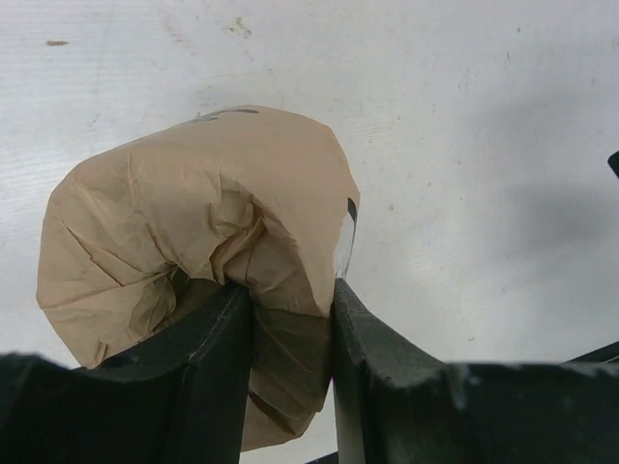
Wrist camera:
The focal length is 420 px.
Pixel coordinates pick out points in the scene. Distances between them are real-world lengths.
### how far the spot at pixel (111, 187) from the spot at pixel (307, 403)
8.8 cm

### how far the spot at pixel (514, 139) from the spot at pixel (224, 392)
39.8 cm

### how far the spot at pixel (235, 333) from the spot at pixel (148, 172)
5.0 cm

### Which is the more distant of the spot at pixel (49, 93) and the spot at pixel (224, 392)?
the spot at pixel (49, 93)

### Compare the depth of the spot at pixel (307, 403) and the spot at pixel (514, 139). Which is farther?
the spot at pixel (514, 139)

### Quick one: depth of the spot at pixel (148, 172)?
11.5 cm

